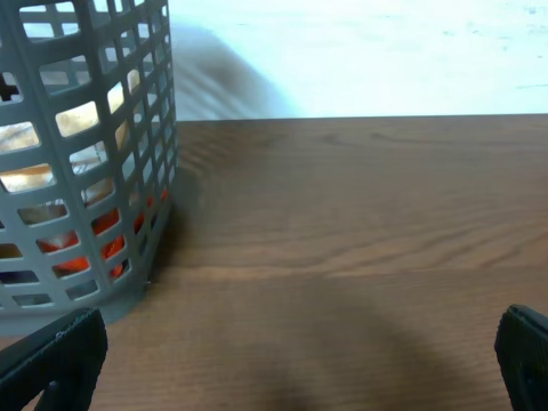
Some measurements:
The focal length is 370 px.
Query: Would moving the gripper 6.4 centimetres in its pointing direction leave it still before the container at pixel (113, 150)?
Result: yes
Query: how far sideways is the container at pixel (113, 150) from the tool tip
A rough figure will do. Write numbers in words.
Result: left: eleven centimetres
